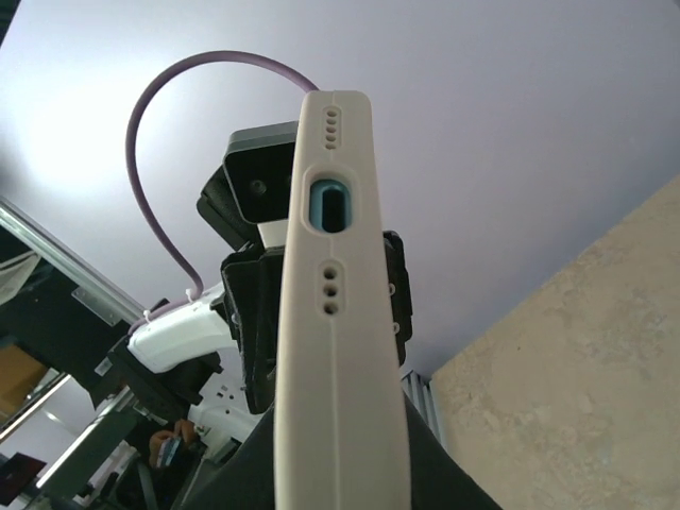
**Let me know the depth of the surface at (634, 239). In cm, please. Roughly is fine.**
Approximately 60 cm

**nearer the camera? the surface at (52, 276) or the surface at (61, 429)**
The surface at (52, 276)

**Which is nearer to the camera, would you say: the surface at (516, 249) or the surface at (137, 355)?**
The surface at (137, 355)

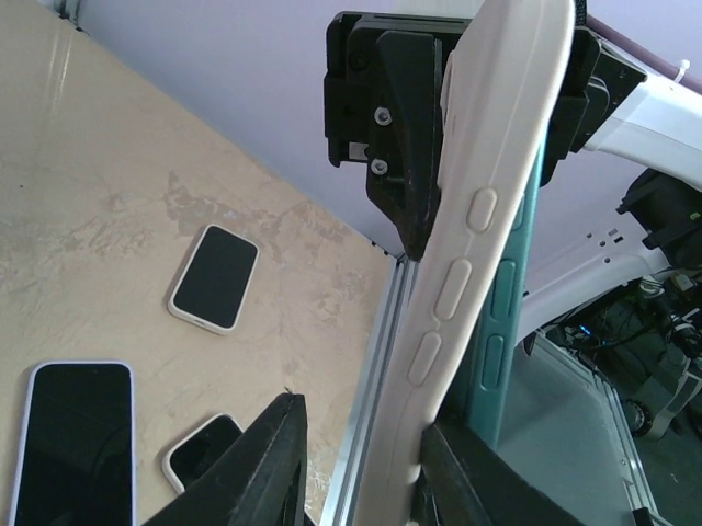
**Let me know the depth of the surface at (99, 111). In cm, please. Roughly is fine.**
Approximately 58 cm

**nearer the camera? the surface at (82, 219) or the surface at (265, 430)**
The surface at (265, 430)

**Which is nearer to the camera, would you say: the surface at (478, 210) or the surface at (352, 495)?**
The surface at (478, 210)

